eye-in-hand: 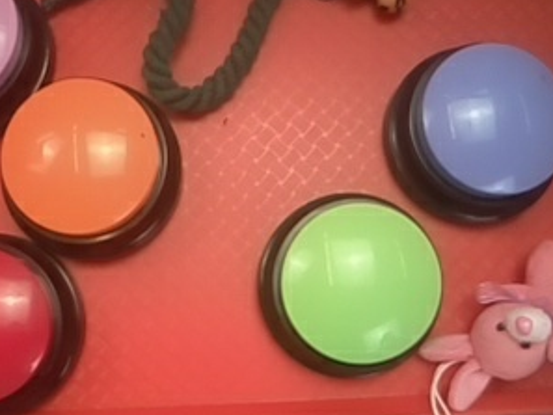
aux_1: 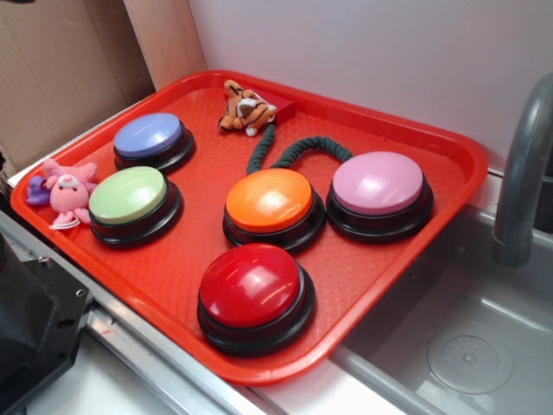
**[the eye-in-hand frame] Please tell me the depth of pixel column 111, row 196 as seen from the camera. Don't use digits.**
Twenty-seven centimetres.

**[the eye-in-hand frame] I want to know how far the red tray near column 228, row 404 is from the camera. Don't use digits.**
Twenty-eight centimetres.

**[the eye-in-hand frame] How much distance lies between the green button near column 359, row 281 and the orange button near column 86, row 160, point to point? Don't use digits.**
Thirteen centimetres.

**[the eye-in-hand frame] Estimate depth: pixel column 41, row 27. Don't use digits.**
Thirty-one centimetres.

